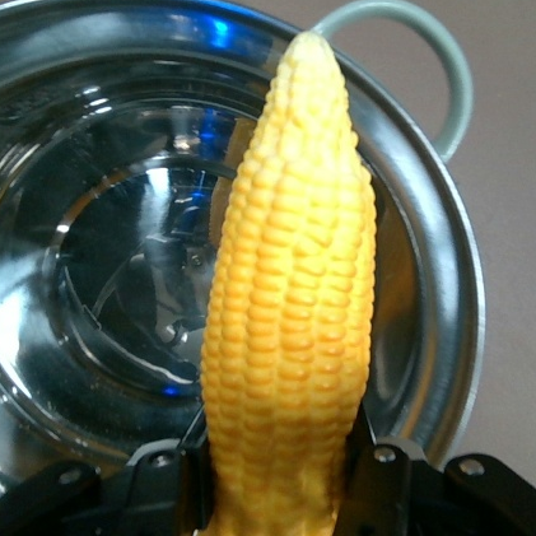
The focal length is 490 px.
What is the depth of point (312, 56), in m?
0.124
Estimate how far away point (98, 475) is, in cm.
10.9
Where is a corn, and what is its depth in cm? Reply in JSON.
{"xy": [287, 307], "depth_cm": 11.6}
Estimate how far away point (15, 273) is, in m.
0.217
